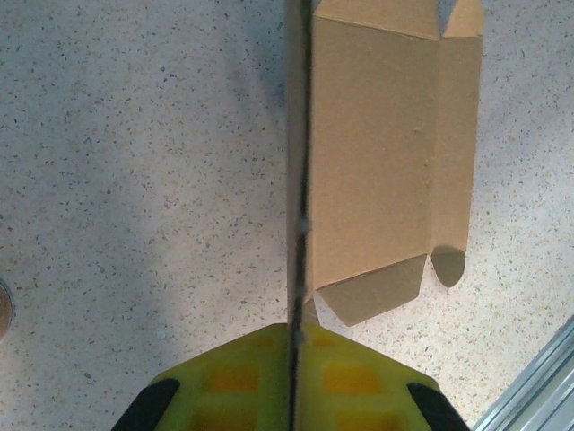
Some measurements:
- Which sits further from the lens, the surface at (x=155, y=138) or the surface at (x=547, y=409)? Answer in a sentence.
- Of the surface at (x=547, y=409) and the surface at (x=155, y=138), the more remote from the camera is the surface at (x=547, y=409).
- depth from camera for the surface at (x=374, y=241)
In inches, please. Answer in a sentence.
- The surface at (x=374, y=241) is at a depth of 11.3 inches.
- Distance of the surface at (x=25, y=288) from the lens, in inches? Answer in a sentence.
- The surface at (x=25, y=288) is at a depth of 10.6 inches.
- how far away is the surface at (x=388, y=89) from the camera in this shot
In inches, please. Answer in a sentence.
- The photo places the surface at (x=388, y=89) at a depth of 11.1 inches.
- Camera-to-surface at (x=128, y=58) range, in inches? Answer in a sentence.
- The distance between the lens and the surface at (x=128, y=58) is 11.1 inches.
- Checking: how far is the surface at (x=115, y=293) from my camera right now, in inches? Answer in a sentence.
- The surface at (x=115, y=293) is at a depth of 11.1 inches.
